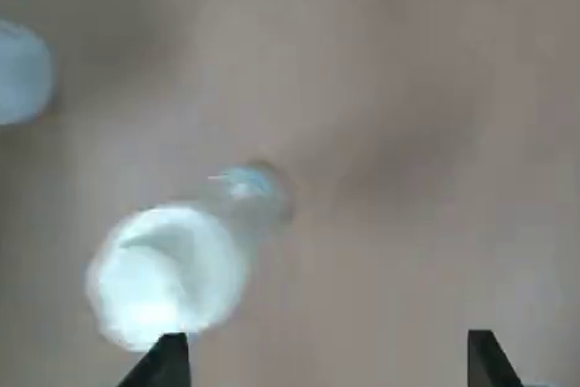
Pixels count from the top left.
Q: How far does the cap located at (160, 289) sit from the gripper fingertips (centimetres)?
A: About 12.6 cm
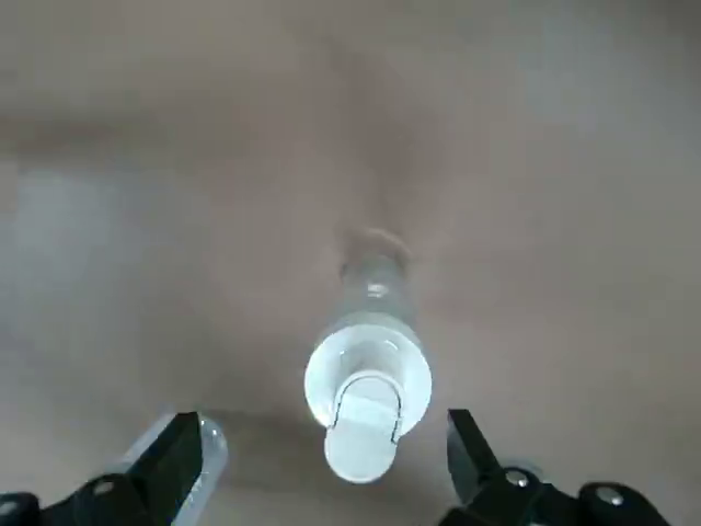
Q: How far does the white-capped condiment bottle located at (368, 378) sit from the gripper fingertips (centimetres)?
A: About 2.2 cm
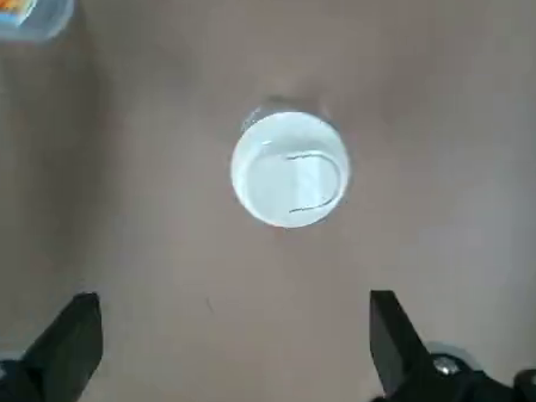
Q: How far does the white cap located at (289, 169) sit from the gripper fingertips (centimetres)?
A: About 6.3 cm
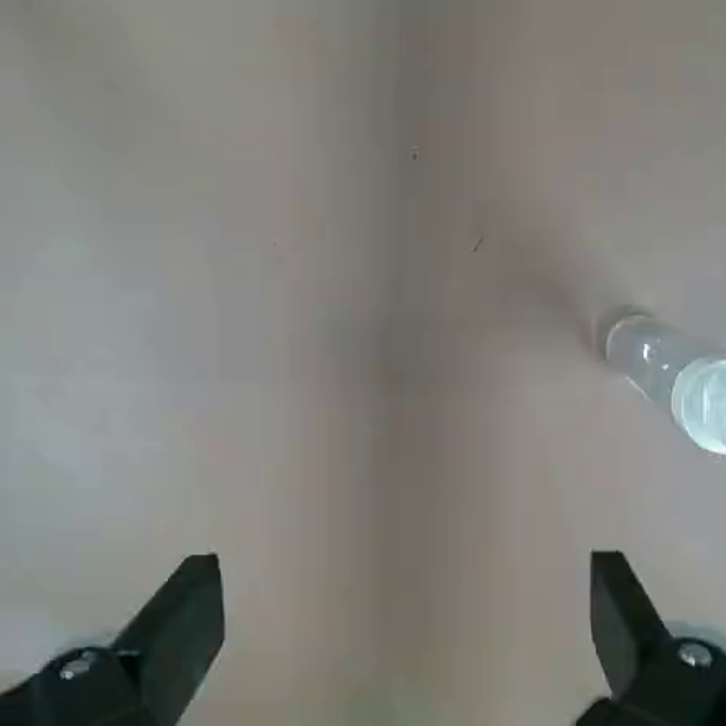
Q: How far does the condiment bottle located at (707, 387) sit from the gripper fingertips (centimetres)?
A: About 28.6 cm
